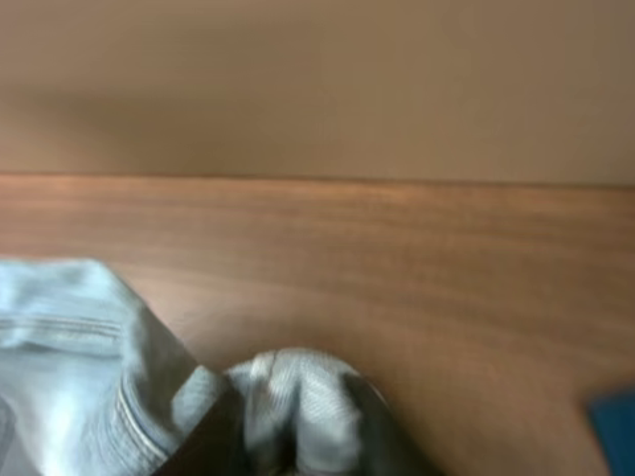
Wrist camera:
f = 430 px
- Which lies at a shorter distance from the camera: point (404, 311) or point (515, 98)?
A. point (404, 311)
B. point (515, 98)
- B.
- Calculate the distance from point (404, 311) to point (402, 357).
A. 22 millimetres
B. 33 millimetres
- B.
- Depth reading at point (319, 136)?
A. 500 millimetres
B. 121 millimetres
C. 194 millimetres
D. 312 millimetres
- D.
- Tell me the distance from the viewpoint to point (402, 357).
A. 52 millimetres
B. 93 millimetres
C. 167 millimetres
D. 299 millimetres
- D.
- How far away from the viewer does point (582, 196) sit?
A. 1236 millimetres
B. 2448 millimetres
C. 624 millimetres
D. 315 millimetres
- D.
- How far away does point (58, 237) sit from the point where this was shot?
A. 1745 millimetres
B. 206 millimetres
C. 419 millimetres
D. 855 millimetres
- C.
